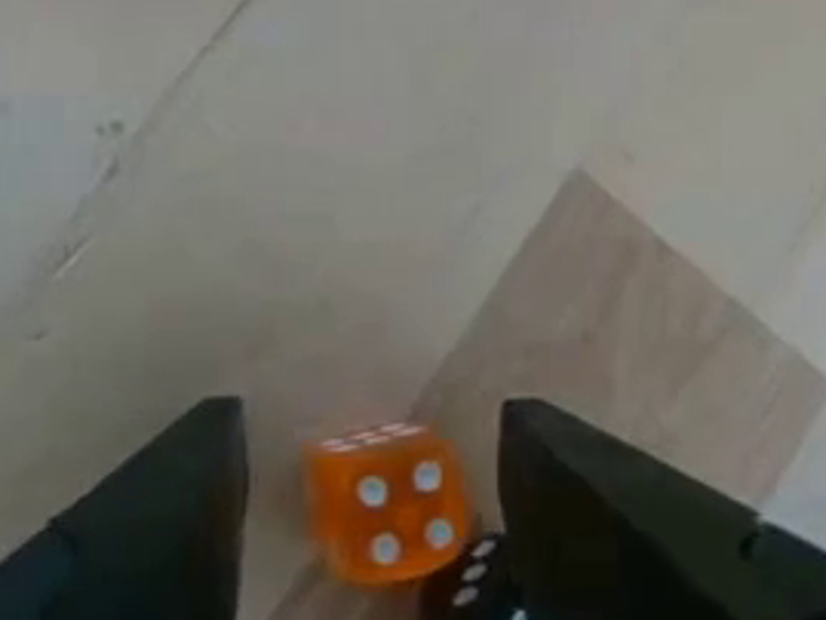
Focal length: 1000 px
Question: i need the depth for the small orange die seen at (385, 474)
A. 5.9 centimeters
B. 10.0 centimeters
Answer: B. 10.0 centimeters

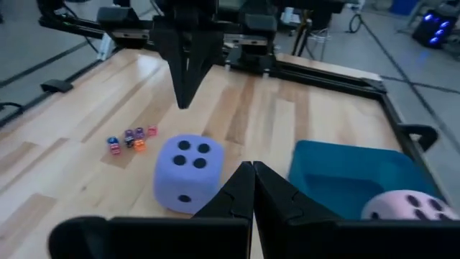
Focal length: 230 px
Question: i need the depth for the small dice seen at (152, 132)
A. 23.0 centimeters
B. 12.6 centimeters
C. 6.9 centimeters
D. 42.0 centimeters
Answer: D. 42.0 centimeters

